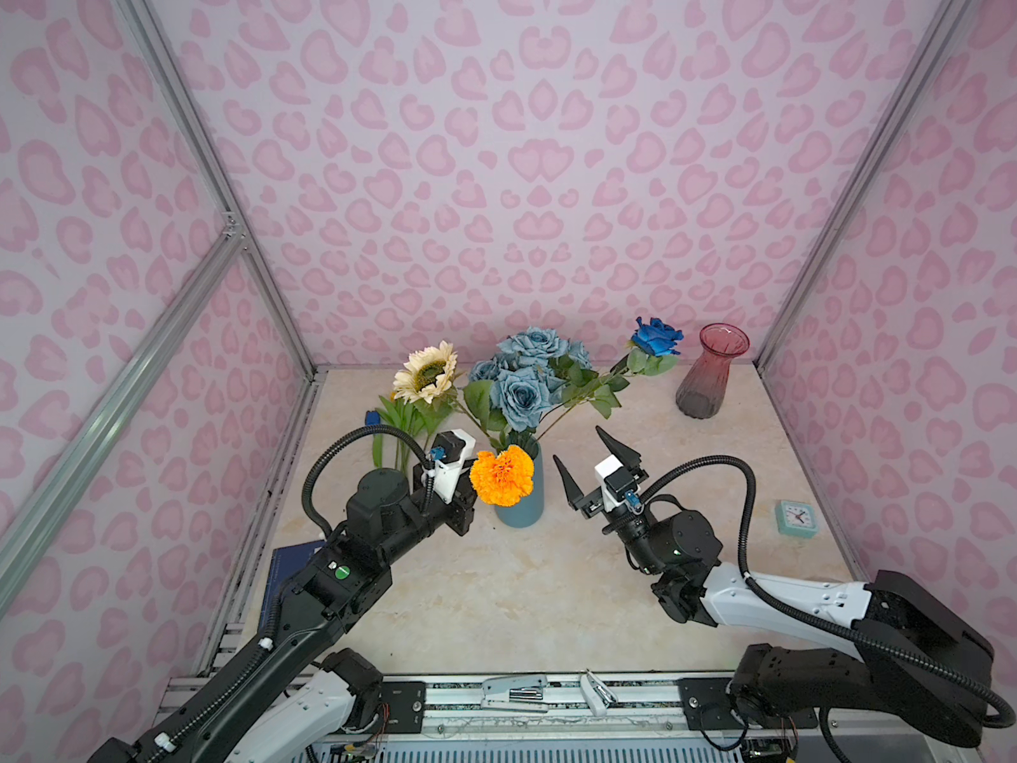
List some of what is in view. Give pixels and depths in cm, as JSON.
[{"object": "small teal clock", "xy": [798, 519], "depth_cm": 93.3}, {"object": "red glass vase", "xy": [701, 393], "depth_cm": 107.0}, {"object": "aluminium base rail", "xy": [608, 718], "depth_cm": 73.8}]
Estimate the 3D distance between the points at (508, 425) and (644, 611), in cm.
44.4
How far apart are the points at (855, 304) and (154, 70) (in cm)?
129.7
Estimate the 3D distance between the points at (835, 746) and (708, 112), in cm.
97.4
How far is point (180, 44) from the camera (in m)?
0.73
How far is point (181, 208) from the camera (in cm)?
80.9
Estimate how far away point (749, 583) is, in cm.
56.1
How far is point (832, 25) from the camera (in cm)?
73.5
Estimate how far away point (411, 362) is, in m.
0.66
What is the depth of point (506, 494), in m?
0.57
